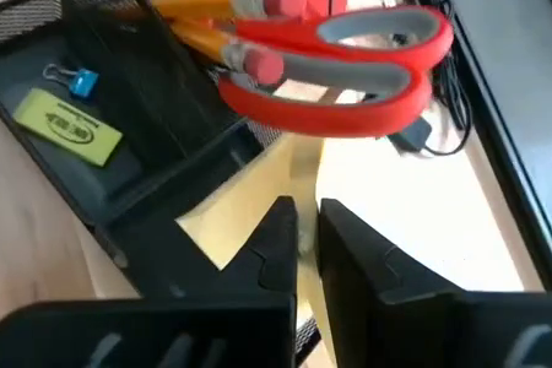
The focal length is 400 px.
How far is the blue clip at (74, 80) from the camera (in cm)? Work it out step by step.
Real size ≈ 2.5 cm
Opposite edges: (45, 68), (92, 87)
Size in the image = √((92 - 45)² + (87 - 68)²) = 51 px
Depth = focal length · real size / size in the image = 400 · 2.5 / 51 = 19.6 cm
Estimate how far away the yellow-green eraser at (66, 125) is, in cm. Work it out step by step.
Real size ≈ 4.9 cm
Opposite edges: (22, 101), (112, 151)
Size in the image = √((112 - 22)² + (151 - 101)²) = 103 px
Depth = focal length · real size / size in the image = 400 · 4.9 / 103 = 19.0 cm
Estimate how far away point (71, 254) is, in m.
0.190
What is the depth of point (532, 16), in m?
2.259
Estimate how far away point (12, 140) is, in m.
0.192
